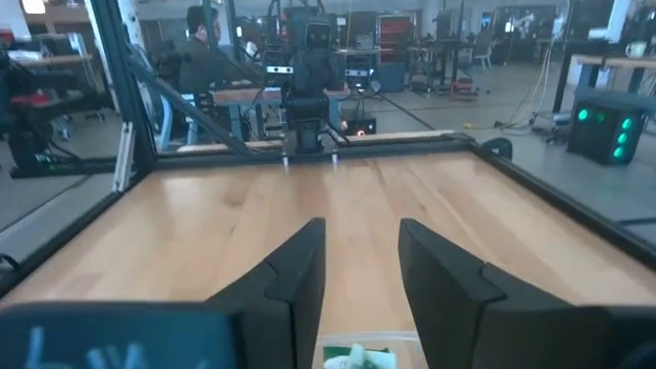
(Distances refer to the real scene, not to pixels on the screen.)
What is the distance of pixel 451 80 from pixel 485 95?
54.5 cm

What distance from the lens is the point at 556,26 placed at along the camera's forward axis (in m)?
4.134

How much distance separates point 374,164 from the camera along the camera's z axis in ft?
2.388

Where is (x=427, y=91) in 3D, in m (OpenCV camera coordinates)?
(1.340, -1.246, 4.582)

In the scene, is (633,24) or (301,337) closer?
(301,337)

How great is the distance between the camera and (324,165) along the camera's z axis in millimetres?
734

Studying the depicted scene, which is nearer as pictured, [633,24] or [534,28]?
[633,24]

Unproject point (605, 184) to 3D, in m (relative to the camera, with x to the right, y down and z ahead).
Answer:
(2.244, 0.000, 2.712)

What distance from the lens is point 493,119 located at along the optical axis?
13.837ft

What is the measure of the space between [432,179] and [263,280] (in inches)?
24.03

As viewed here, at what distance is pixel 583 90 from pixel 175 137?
411.5 cm

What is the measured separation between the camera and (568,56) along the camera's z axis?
3850 millimetres

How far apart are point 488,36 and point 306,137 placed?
446.3 cm

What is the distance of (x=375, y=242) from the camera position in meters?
0.449

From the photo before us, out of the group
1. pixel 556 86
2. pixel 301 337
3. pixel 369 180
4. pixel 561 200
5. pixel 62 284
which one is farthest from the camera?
pixel 556 86

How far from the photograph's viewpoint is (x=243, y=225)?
507mm

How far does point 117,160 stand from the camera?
2.354ft

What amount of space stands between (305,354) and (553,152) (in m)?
4.093

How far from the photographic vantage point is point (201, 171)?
0.737m

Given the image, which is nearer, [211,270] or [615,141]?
[211,270]

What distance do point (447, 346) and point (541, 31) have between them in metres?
5.286

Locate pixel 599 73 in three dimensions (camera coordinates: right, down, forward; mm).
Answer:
(2854, -1169, 3521)

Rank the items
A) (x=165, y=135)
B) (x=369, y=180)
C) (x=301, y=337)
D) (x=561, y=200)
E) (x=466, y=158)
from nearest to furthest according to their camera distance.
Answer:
(x=301, y=337)
(x=561, y=200)
(x=369, y=180)
(x=466, y=158)
(x=165, y=135)
